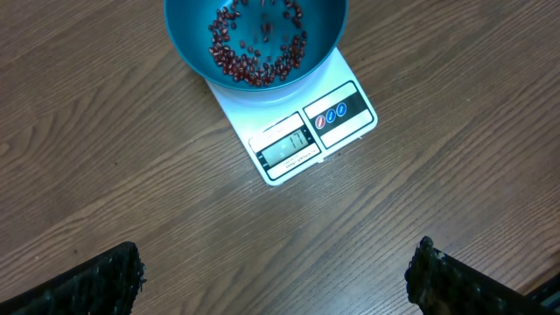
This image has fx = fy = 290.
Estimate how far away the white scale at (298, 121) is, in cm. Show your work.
Physical size ≈ 15.3 cm
Edges: (239, 136), (353, 72)
Apparent size = √((353 − 239)² + (136 − 72)²) = 131 px
Distance = focal length × physical size ÷ apparent size = 290 × 15.3 ÷ 131 = 33.9 cm
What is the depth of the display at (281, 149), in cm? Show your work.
Physical size ≈ 5.1 cm
Edges: (266, 159), (303, 136)
Apparent size = √((303 − 266)² + (159 − 136)²) = 44 px
Distance = focal length × physical size ÷ apparent size = 290 × 5.1 ÷ 44 = 33.6 cm
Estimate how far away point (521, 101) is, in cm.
35.0
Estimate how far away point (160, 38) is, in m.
0.361
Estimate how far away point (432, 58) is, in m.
0.355
